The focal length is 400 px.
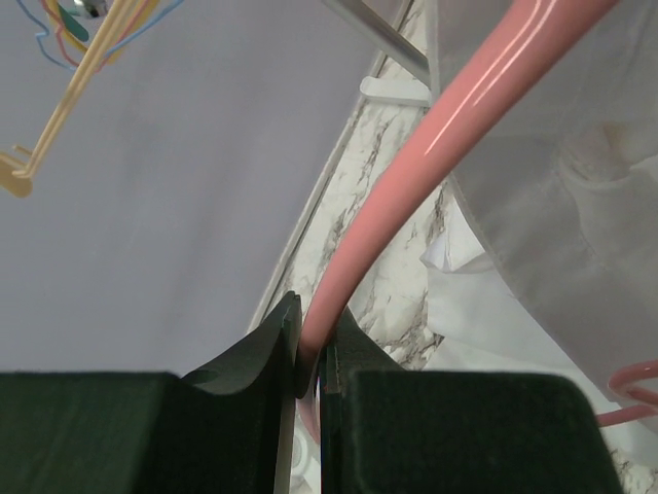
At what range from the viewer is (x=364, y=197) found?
58.8 centimetres

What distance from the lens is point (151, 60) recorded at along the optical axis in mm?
525

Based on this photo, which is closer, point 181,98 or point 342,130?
point 181,98

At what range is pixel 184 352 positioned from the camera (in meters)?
0.681

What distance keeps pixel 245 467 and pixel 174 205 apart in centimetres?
59.0

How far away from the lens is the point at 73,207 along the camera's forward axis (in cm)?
53.3

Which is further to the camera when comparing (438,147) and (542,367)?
(542,367)

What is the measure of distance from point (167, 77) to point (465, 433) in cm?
61.4

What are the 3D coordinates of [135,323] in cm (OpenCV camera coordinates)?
(-30.8, 11.1, 62.3)

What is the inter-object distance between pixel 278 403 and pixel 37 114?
0.563 m

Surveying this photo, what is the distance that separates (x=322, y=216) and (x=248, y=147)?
0.518 feet

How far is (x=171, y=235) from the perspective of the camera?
610 millimetres

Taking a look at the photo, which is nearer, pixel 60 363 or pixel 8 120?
pixel 8 120

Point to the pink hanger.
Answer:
(441, 143)

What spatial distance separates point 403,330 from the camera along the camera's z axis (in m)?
0.464

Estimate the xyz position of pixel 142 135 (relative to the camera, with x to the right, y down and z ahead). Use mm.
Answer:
(-261, -160, 548)

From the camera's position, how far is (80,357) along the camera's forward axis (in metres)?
0.598

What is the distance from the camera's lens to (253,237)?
67.8 centimetres
